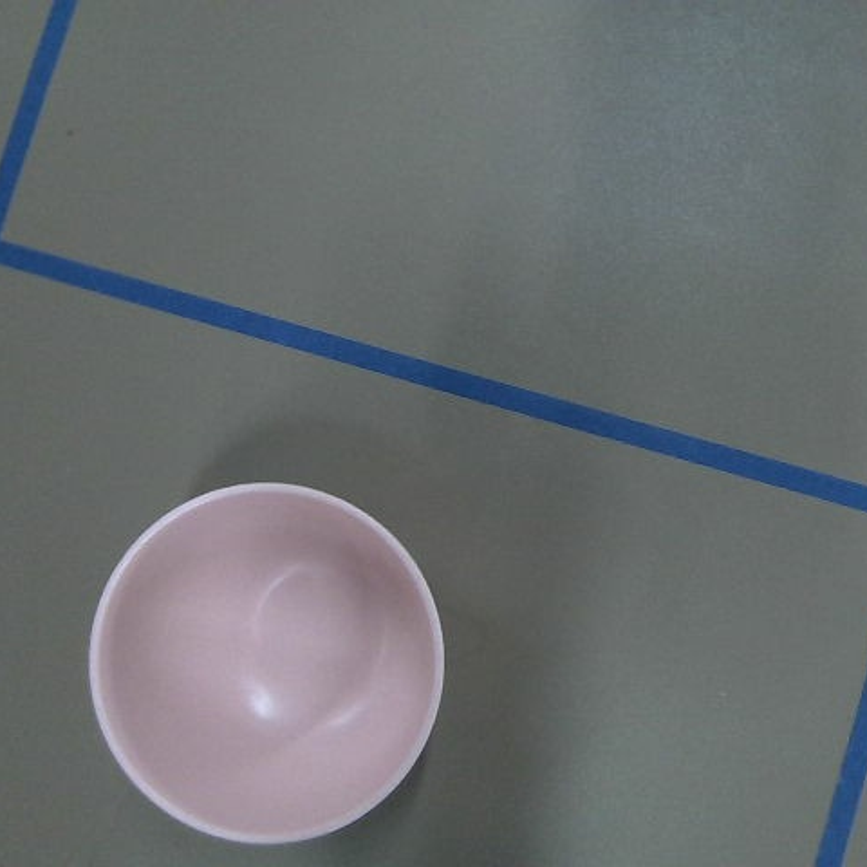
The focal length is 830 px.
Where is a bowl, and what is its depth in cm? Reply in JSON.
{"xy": [262, 658], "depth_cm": 32.9}
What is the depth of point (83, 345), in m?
0.35
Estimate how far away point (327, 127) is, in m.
0.36
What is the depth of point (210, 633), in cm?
32.1
